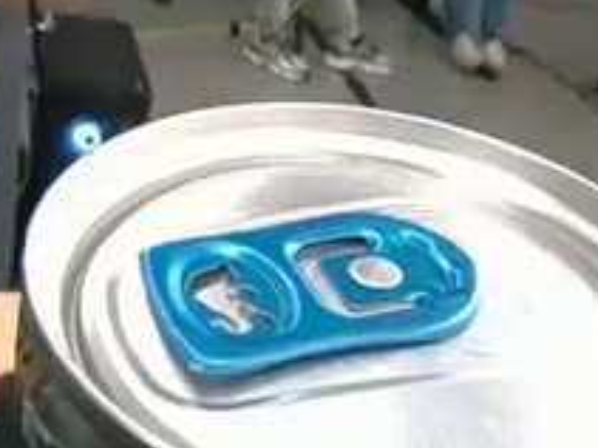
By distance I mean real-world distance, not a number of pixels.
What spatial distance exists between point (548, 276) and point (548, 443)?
2.0cm

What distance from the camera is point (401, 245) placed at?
7.3cm

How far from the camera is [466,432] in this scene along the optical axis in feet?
0.192

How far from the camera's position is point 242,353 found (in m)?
0.059

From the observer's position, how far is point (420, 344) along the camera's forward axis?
0.065 m

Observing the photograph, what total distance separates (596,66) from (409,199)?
421.9 centimetres

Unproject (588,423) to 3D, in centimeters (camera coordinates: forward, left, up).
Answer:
(6.1, -1.9, -1.3)

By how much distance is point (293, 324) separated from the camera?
6.1 cm

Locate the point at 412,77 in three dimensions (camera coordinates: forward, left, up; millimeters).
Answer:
(3673, -435, 570)

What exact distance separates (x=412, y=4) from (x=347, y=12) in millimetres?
971

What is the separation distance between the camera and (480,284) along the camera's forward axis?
72mm

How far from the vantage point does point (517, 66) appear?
13.097 ft

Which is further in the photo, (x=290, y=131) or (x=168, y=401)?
(x=290, y=131)

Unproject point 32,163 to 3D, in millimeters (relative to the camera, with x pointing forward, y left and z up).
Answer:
(1883, 557, 127)

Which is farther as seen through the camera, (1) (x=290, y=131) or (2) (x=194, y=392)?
(1) (x=290, y=131)

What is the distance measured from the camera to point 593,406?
2.47 inches

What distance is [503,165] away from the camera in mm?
85

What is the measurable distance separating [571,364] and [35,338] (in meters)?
0.037
